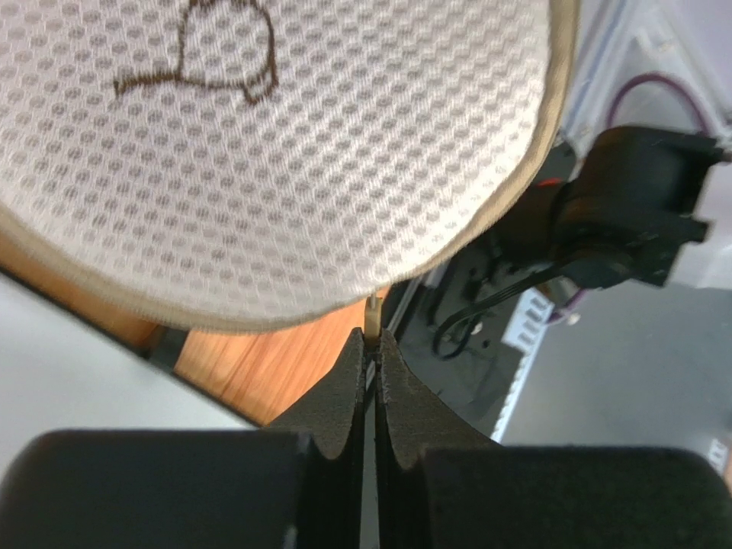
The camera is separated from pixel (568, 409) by forty-four centimetres.
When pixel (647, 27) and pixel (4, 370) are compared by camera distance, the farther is pixel (647, 27).
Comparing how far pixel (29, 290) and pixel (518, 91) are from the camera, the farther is pixel (29, 290).
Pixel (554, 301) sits forty-three centimetres from the camera.
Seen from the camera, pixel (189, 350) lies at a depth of twenty-eight centimetres.
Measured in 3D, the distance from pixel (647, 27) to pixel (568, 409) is thirty-eight centimetres.
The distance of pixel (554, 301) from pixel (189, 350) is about thirty centimetres.
